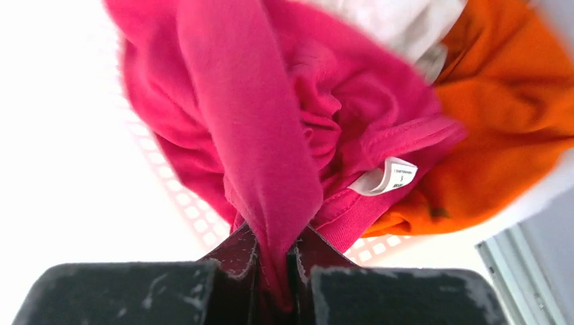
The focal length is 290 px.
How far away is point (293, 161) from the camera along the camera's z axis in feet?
0.364

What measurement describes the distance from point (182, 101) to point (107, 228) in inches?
8.49

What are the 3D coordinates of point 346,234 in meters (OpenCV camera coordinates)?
(0.032, 0.038, 0.157)

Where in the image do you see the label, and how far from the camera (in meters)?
(396, 175), 0.150 meters

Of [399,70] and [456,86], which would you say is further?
[456,86]

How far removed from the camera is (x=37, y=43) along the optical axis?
27.4 centimetres

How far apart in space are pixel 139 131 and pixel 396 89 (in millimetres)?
233

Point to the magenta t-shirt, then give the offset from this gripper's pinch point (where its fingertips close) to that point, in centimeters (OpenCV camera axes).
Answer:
(271,156), offset (-0.2, -2.4, -3.9)

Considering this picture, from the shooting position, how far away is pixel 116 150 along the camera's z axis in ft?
0.930

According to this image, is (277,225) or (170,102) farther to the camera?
(170,102)

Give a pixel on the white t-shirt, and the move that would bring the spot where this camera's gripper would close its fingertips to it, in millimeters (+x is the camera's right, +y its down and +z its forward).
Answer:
(392,20), offset (67, -106, 24)

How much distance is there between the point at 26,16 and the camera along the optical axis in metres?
0.271

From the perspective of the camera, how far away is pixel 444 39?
20.1cm

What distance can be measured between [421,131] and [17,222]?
0.389 m

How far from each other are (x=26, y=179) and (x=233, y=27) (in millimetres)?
307

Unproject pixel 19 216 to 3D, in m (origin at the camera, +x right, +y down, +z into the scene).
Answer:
(-0.277, 0.054, 0.300)

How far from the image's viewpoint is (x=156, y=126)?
0.176 meters

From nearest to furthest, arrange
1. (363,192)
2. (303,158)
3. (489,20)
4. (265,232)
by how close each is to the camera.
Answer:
1. (265,232)
2. (303,158)
3. (363,192)
4. (489,20)

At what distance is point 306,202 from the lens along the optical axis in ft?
0.350

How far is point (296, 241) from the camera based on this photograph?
0.091m
